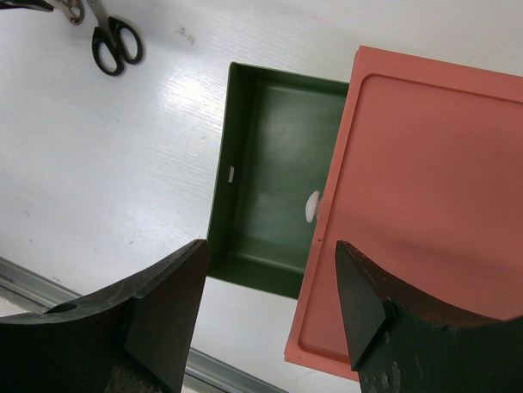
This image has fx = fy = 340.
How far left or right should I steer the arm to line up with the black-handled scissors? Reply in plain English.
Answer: Around 21.3cm left.
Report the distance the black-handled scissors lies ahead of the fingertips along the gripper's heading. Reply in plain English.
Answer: 33.8cm or so.
